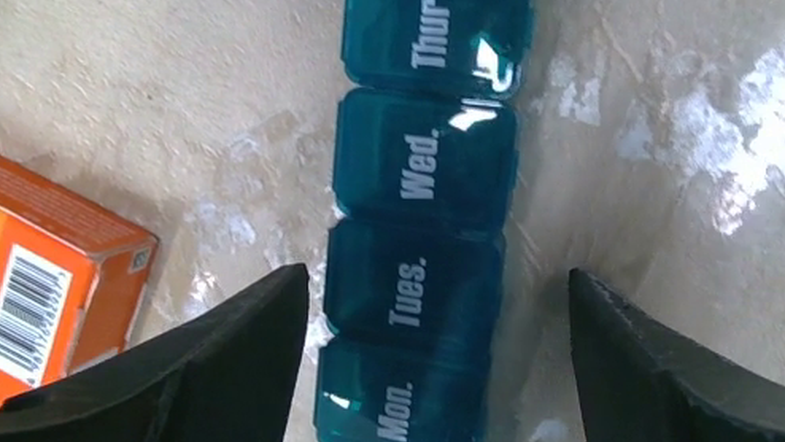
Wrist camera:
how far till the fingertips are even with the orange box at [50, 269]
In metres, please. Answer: About 0.006 m.
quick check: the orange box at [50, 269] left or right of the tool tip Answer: Left.
